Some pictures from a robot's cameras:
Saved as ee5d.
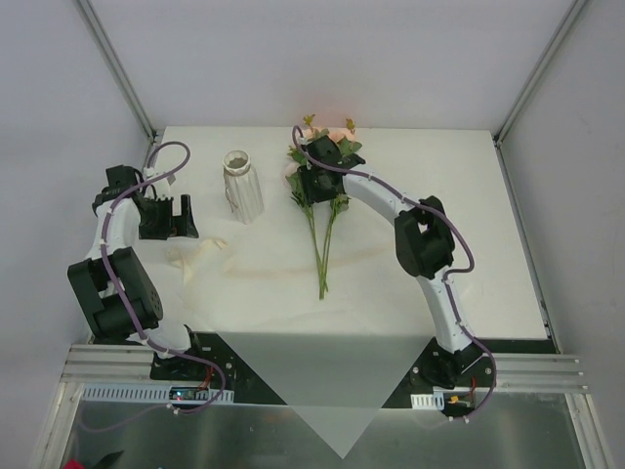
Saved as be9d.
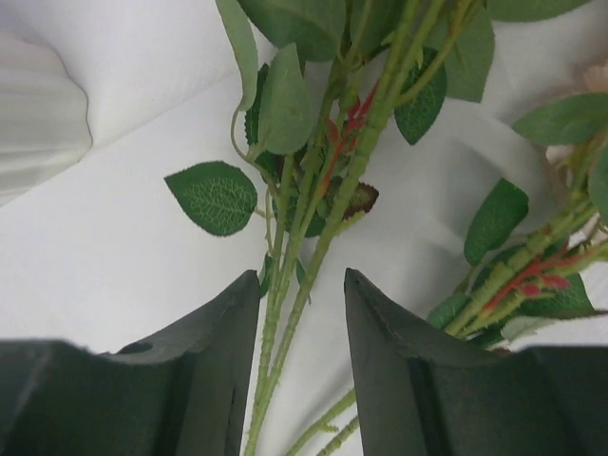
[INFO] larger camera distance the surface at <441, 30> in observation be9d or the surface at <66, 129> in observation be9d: the surface at <66, 129> in observation be9d
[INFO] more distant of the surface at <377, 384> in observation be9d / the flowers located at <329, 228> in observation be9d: the flowers located at <329, 228> in observation be9d
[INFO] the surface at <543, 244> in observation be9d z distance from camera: 14.1 cm
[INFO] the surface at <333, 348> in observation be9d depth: 20.8 cm
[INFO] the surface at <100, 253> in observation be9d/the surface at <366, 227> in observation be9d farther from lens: the surface at <100, 253> in observation be9d
